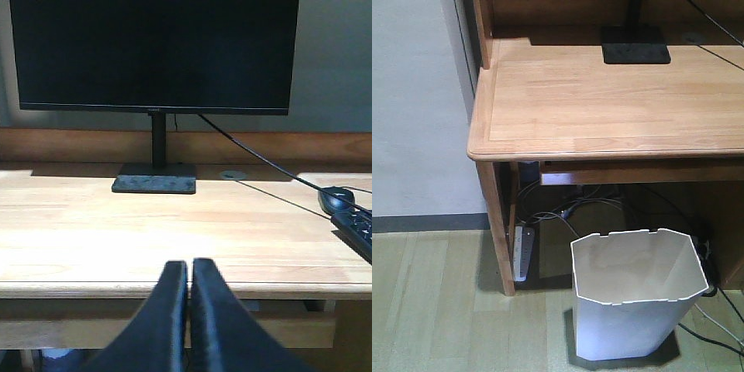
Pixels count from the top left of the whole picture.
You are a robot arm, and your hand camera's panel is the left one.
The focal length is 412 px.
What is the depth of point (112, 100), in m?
0.839
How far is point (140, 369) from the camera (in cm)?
6.7
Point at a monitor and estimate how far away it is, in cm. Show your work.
Location: (154, 54)
Endpoints: (18, 97), (290, 97)
Size in the image = 290 - 18 = 272 px
Actual size ≈ 54.5 cm
Depth = focal length * actual size / size in the image = 412 * 54.5 / 272 = 82.6 cm
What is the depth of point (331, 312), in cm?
59.3
